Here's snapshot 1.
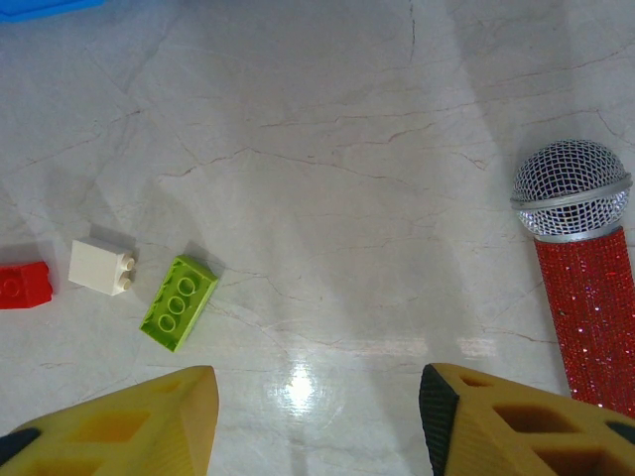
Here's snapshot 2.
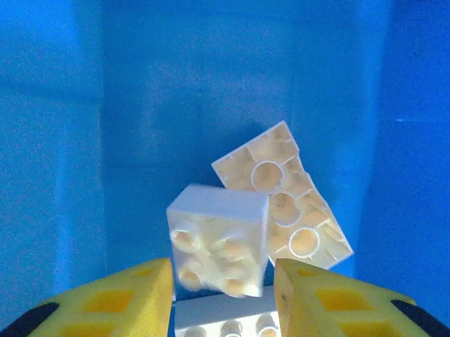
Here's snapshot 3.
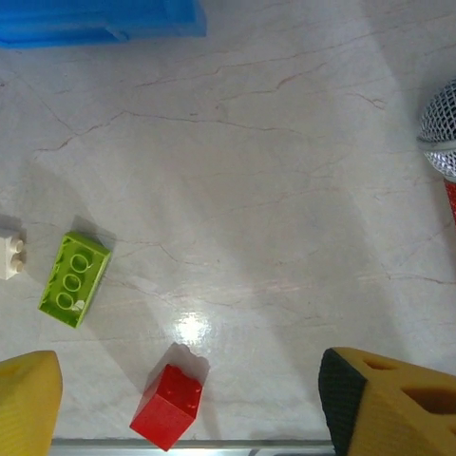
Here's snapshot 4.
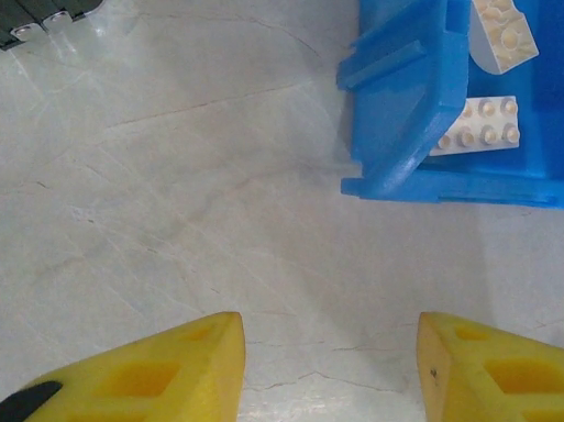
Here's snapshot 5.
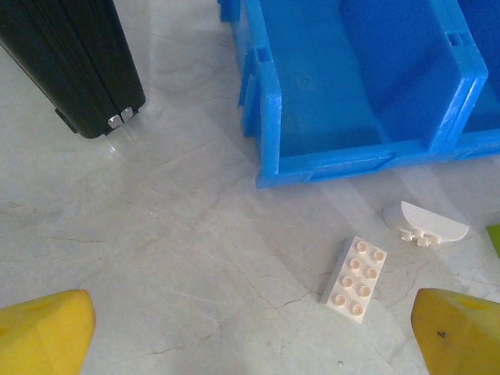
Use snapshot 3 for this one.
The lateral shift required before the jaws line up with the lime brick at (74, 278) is 78 mm to the left.
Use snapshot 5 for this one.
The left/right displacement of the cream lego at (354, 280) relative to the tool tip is 85 mm to the right.
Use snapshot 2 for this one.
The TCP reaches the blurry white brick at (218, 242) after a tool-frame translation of 2 mm to the left, 15 mm up and 1 mm back.
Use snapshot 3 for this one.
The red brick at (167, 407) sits 173 mm from the gripper's fingertips.
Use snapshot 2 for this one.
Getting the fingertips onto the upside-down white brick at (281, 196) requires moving 23 mm to the right, 16 mm up and 24 mm forward.
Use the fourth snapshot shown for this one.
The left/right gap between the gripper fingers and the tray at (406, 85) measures 31 mm to the right.
